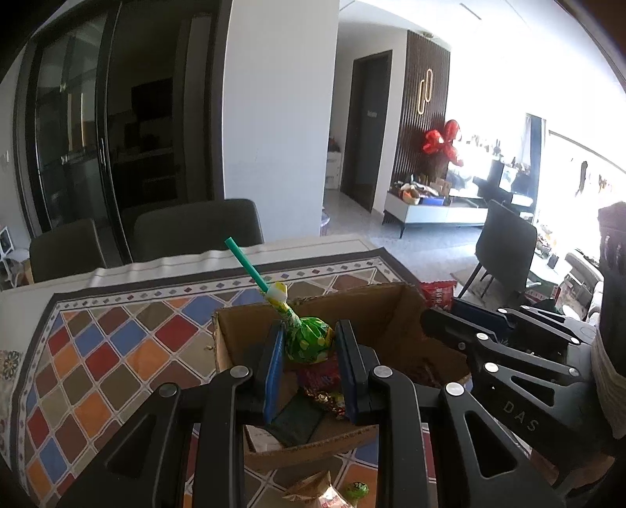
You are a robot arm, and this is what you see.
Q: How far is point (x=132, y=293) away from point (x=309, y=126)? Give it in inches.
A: 46.7
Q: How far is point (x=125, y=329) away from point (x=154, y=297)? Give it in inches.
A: 4.0
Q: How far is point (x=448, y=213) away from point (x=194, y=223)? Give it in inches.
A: 105.2
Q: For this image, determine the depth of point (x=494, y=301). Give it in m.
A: 1.583
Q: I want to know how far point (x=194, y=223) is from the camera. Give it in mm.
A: 590
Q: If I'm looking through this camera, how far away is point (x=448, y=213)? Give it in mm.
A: 2409
